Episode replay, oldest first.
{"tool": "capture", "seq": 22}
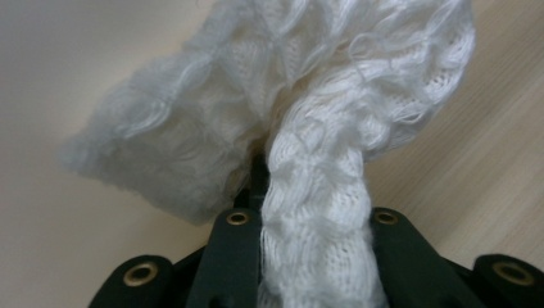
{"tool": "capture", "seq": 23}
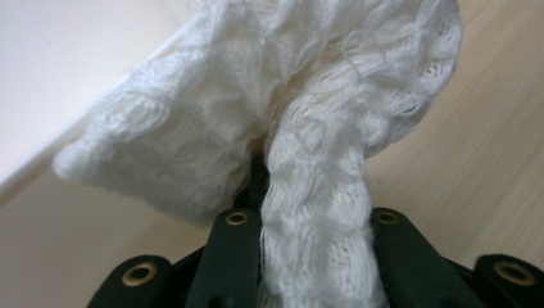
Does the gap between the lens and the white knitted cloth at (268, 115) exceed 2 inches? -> Yes.
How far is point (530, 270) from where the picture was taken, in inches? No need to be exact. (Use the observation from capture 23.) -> About 2 inches.
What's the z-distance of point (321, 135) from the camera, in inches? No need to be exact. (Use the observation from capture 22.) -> About 3 inches.
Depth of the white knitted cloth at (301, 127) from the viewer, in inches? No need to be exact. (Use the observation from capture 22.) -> About 3 inches.
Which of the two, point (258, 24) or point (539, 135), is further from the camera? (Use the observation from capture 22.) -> Point (539, 135).
